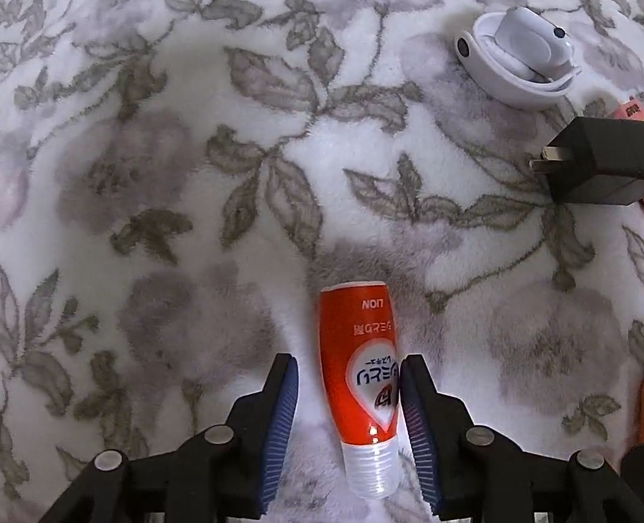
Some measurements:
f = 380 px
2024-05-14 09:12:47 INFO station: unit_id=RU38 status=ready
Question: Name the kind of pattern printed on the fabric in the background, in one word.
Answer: Floral

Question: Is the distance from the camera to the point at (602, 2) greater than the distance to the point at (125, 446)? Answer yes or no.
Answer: Yes.

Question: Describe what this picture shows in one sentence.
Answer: A black two-fingered gripper is positioned around a small orange-red tube with a white cap on a soft fabric with flowers and leaves, with a black plug adapter and a white rounded object near the top right.

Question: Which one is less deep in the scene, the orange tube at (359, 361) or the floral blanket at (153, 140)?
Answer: orange tube

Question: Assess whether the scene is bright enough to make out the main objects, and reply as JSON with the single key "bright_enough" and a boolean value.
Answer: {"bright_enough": true}

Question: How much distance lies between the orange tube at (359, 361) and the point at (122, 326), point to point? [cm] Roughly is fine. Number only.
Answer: 9

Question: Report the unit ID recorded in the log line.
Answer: The unit ID is RU38.

